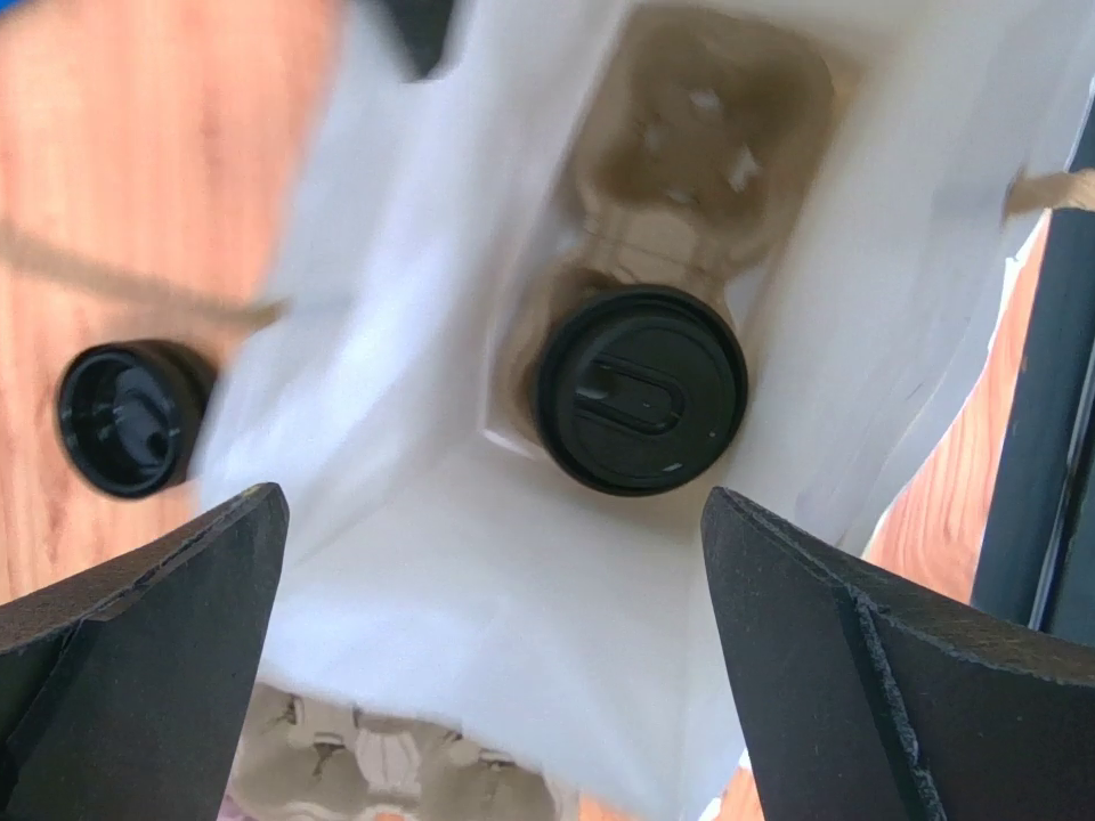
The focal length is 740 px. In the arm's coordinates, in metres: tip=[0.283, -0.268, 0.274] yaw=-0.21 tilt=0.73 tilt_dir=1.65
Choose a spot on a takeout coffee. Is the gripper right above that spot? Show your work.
Takeout coffee: at (640, 390)
Going straight down, the gripper lands at: (590, 400)
Error right in the picture ≈ 0.020 m
Error up in the picture ≈ 0.004 m
Picture right, in the arm's axes = (cos(yaw), sin(yaw)) = (cos(-0.21), sin(-0.21)) = (0.978, -0.208)
Picture up, in the arm's axes = (-sin(yaw), cos(yaw)) = (0.208, 0.978)
Move = error right * picture right + error up * picture up = 0.020 * (0.978, -0.208) + 0.004 * (0.208, 0.978) = (0.020, 0.000) m
Target = tip + move = (0.283, -0.268) + (0.020, 0.000) = (0.303, -0.268) m
Length of the move = sqrt(0.020^2 + 0.000^2) = 0.02000 m
Lined up (within 0.02 m)? 0.02000 >= 0.02, so no
